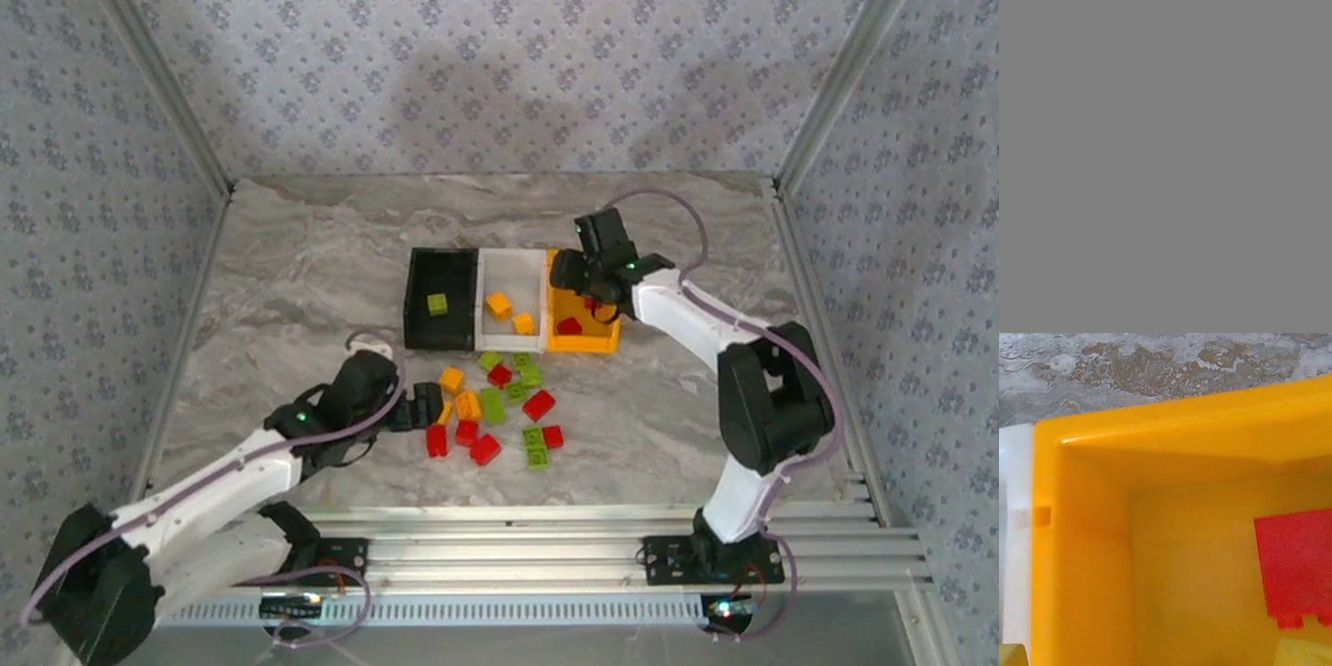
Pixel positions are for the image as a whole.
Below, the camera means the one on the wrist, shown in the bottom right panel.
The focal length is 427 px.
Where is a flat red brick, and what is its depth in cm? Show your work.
Position in the image: (1307, 567)
Opposite edges: (1298, 513), (1313, 616)
Size in pixels = √((1313 - 1298)² + (616 - 513)²) = 104 px
Actual size ≈ 3.8 cm
Distance = focal length · actual size / size in pixels = 427 · 3.8 / 104 = 15.6 cm
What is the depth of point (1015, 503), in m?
0.146
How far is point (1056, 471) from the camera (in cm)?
14.3
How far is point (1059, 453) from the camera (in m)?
0.145
